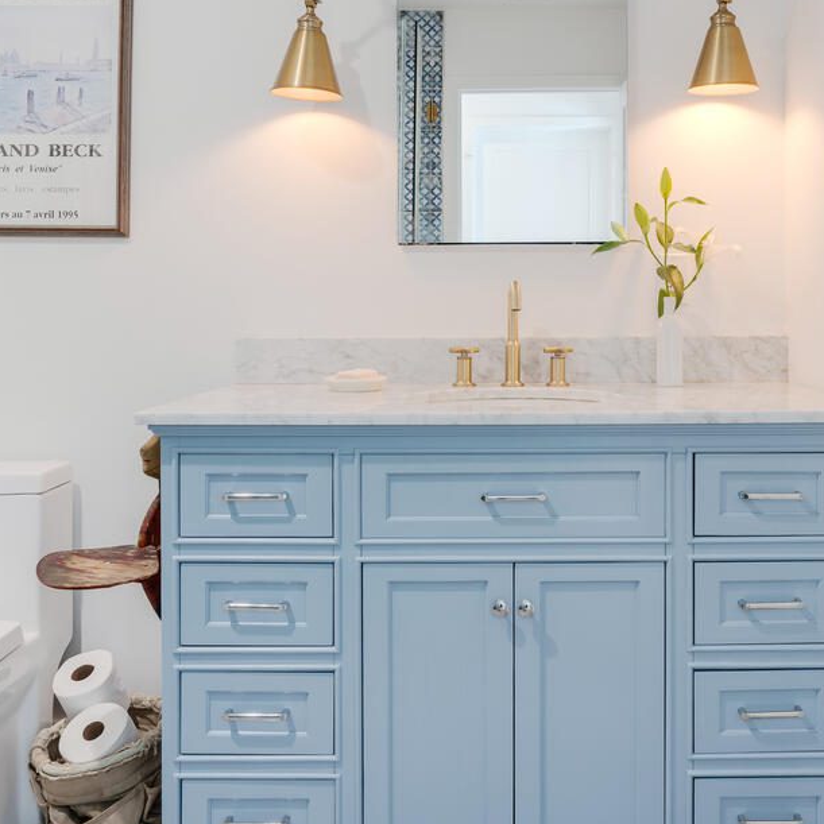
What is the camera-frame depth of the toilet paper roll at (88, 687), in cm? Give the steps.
Opposite edges: (52, 689), (117, 675)
True span across the view: about 14.5 cm
Span in pixels = sqrt((117 - 52)^2 + (689 - 675)^2) = 66 px
Focal length: about 990 px
Distance from the camera = focal length * true span / span in pixels = 990 * 14.5 / 66 = 217.5 cm
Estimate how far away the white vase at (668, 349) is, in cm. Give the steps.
Opposite edges: (669, 313), (669, 387)
True span across the view: about 17.0 cm
Span in pixels = 387 - 313 = 74 px
Distance from the camera = focal length * true span / span in pixels = 990 * 17.0 / 74 = 227.4 cm
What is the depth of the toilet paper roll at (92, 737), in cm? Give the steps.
Opposite edges: (58, 752), (131, 714)
True span across the view: about 16.7 cm
Span in pixels = sqrt((131 - 58)^2 + (752 - 714)^2) = 82 px
Distance from the camera = focal length * true span / span in pixels = 990 * 16.7 / 82 = 201.6 cm
